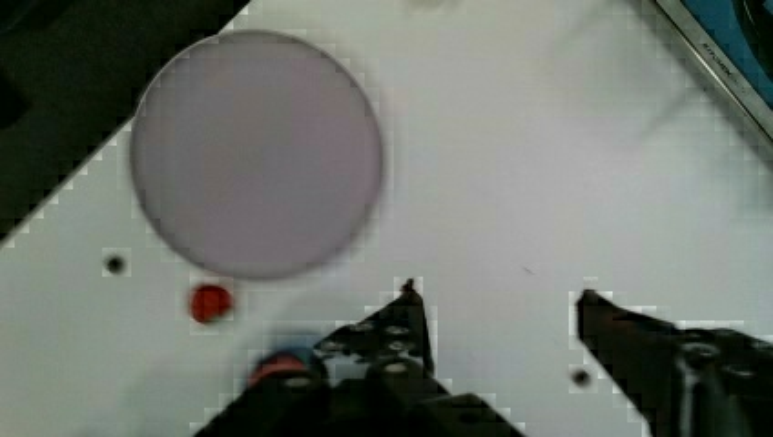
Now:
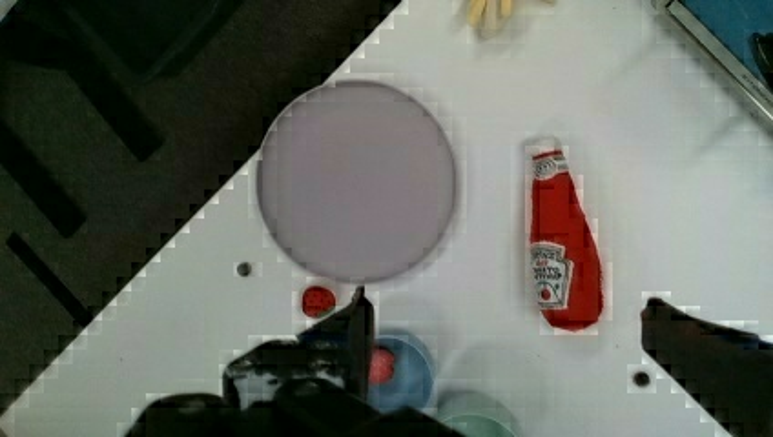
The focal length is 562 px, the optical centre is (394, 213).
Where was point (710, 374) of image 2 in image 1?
on the gripper
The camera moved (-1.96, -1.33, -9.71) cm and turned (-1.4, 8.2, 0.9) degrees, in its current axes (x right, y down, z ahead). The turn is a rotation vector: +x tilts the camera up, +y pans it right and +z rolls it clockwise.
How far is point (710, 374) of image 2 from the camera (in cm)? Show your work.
Match in image 1: it moves with the camera, so can't triangulate
Estimated depth ≈ 13.8 cm
